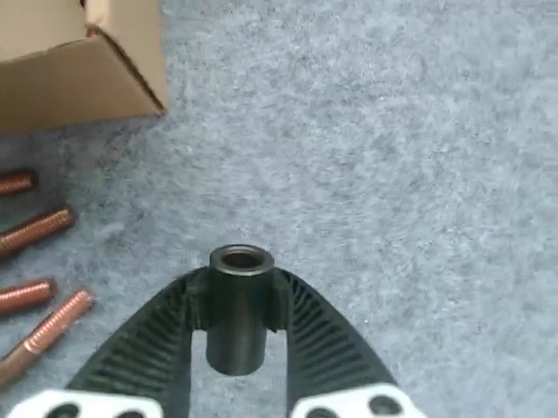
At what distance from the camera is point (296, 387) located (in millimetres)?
81

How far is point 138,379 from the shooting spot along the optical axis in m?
0.081

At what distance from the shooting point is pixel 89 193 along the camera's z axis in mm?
160

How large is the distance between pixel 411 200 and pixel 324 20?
0.277 ft

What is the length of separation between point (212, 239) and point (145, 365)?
0.254 feet

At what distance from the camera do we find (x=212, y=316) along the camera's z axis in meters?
0.115

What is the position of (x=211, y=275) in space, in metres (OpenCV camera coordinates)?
(-0.021, 0.019, 0.111)

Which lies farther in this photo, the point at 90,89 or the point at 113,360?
the point at 90,89

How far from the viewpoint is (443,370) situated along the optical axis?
0.156 m

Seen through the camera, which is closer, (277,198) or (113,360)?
(113,360)

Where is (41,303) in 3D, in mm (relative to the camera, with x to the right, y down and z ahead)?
(-98, 38, 159)

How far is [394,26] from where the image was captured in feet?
0.548

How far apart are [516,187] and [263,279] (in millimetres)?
116

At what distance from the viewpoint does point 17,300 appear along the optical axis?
0.511 ft

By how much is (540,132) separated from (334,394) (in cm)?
14.5

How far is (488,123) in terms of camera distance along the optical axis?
0.536 ft

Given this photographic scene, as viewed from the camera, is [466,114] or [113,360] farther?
[466,114]
